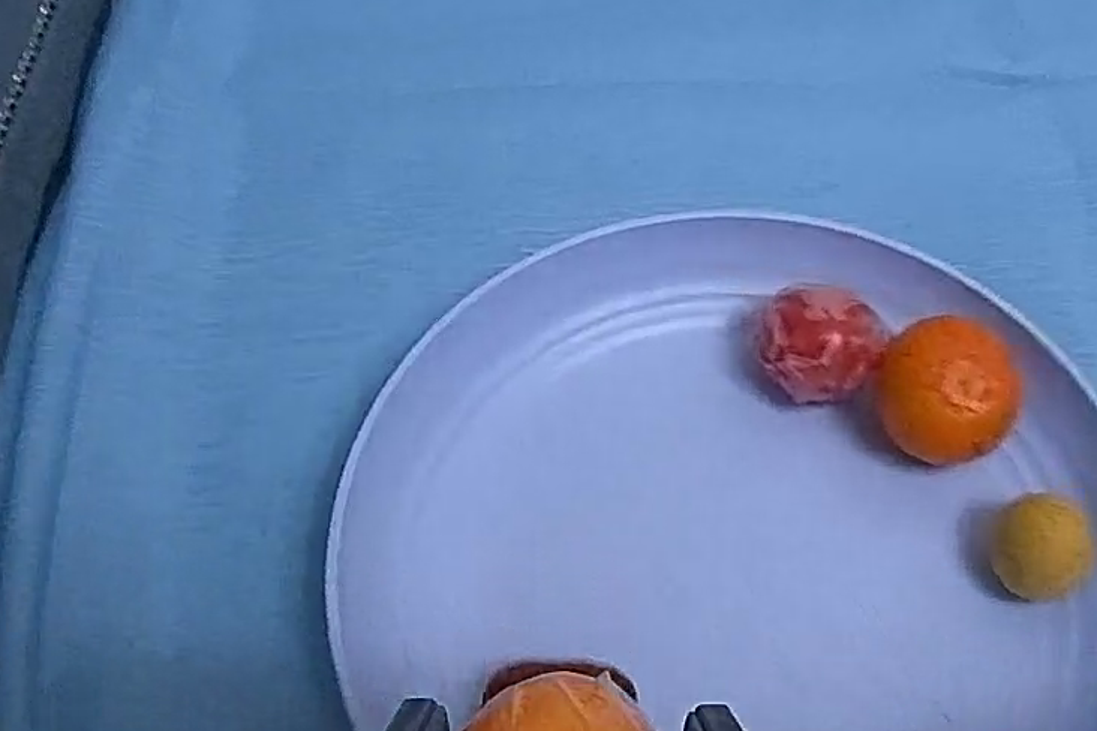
<question>If you index the photo as a matrix with rows counted from the top, does the small yellow fruit @ column 1042, row 548 sit in an earlier row than the red wrapped fruit @ column 817, row 346?
a. yes b. no</question>
<answer>b</answer>
<question>Suppose someone pokes the small yellow fruit @ column 1042, row 548 so it slides right in the picture; does it go away from the centre or toward the centre of the frame?
a. toward the centre b. away from the centre</question>
<answer>b</answer>
<question>Treating the image as a 2D array with row 0 at the bottom, is the red wrapped fruit @ column 817, row 346 in a higher-numbered row than the small yellow fruit @ column 1042, row 548?
a. yes b. no</question>
<answer>a</answer>
